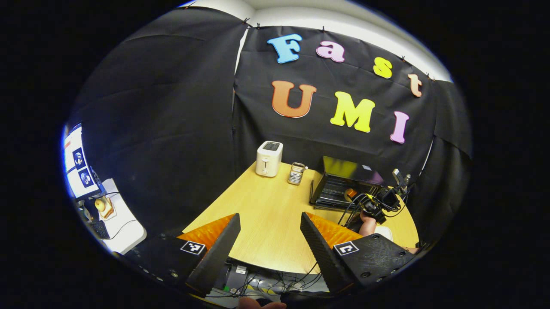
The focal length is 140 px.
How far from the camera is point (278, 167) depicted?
29.99 inches

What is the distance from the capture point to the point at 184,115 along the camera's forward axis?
534 millimetres

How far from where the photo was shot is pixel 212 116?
711 millimetres

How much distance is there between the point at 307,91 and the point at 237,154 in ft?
2.411

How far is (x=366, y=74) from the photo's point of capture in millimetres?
641

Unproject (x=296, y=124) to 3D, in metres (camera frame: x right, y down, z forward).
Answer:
(0.146, -0.252, 0.887)

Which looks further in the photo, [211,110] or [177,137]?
[211,110]

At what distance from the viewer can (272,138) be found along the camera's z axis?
3.099ft

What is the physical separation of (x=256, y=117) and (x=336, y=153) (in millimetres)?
628

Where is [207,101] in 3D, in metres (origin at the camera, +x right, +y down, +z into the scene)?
(-0.373, -0.352, 0.637)

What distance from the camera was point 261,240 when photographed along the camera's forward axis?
0.344m

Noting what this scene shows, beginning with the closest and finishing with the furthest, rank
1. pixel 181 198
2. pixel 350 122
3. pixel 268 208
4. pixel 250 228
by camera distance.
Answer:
pixel 250 228 < pixel 268 208 < pixel 181 198 < pixel 350 122

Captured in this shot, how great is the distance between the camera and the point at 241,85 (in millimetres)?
808

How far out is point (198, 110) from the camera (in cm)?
60.7

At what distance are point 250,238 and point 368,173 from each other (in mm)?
574

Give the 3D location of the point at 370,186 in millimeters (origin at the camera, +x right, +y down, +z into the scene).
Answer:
(383, 129, 445)

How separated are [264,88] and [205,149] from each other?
1.941ft

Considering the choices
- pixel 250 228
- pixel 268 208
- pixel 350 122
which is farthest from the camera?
pixel 350 122

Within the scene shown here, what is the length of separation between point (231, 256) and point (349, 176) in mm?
506

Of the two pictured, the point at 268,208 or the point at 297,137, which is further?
the point at 297,137

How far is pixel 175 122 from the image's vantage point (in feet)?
1.643

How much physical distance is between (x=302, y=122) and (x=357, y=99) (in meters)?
0.451
